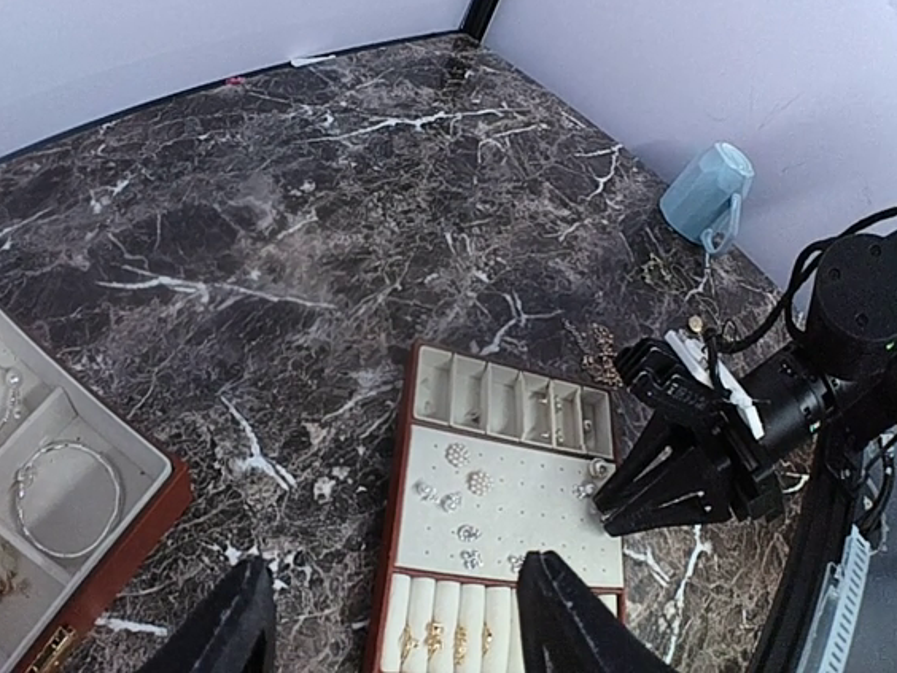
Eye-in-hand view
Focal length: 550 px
Question: does the box at pixel (503,449) fall within 18 cm of gripper tips
Answer: No.

